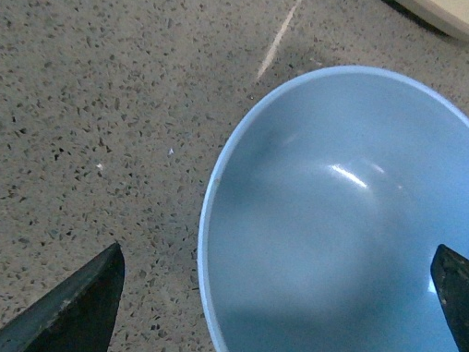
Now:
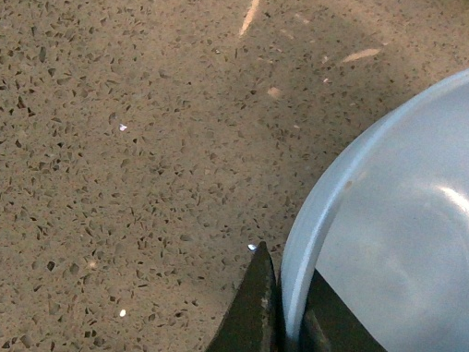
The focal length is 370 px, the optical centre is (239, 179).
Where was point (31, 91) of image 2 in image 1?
[109, 132]
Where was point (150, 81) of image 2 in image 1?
[199, 123]
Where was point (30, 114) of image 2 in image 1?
[109, 150]
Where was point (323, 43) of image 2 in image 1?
hidden
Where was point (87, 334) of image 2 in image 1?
[154, 327]
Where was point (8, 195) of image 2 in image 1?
[93, 214]
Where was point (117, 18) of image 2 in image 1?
[173, 73]
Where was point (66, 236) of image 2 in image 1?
[137, 248]
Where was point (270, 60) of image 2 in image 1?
hidden
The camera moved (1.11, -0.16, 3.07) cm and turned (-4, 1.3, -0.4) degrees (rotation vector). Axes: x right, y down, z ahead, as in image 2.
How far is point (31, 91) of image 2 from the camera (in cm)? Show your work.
Same point in image 1: (109, 132)
Lens distortion: small
With the camera's turn undone = (109, 132) rotated by (4, -1.3, 0.4) degrees = (98, 104)
Disparity in x = 98 - 31 = 67 px
Pixels from centre = 98 - 239 = -141 px
Depth = (focal length * move right - pixels from centre * move ahead) / disparity = (370 * 1.11 - (-141) * 3.07) / 67 = (410.7 - (-432.87)) / 67 = 843.57 / 67 = 12.6 cm
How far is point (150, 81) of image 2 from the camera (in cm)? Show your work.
Same point in image 1: (199, 123)
Lens distortion: small
With the camera's turn undone = (199, 123) rotated by (4, -1.3, 0.4) degrees = (190, 96)
Disparity in x = 190 - 150 = 40 px
Pixels from centre = 190 - 239 = -49 px
Depth = (focal length * move right - pixels from centre * move ahead) / disparity = (370 * 1.11 - (-49) * 3.07) / 40 = (410.7 - (-150.43)) / 40 = 561.13 / 40 = 14.0 cm
